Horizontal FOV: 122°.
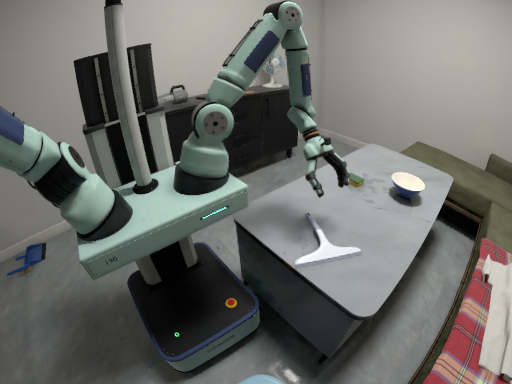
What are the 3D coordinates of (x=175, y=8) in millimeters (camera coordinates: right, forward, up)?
(-686, 1546, 1563)

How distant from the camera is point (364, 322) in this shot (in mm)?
1050

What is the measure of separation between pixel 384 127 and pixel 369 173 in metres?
1.710

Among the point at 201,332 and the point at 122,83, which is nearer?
the point at 122,83

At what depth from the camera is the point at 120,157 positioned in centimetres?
69.3

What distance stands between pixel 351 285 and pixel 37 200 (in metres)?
2.304

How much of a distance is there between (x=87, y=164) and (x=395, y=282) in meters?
2.199

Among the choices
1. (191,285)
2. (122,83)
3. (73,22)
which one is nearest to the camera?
(122,83)

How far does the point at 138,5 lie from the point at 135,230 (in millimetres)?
1896

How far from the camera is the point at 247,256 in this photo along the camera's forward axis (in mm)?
1067

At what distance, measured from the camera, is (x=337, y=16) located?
2358 mm

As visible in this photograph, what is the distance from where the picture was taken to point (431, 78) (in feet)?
6.072

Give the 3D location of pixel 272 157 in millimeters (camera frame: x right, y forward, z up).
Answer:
(192, 2762, 400)

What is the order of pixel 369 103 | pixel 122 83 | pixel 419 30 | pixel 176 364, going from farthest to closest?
pixel 369 103, pixel 419 30, pixel 176 364, pixel 122 83

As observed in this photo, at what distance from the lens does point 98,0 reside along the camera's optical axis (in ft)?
3.697

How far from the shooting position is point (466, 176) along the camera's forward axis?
1.437m

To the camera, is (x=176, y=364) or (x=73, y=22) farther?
(x=73, y=22)

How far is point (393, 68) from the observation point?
2153 mm

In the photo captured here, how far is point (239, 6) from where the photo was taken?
1.872 meters

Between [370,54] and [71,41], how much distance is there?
300.1 centimetres

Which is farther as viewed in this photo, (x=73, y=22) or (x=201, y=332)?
(x=73, y=22)

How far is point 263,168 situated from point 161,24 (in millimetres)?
1741

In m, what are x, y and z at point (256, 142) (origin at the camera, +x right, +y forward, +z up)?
(0.005, 2.241, 0.469)
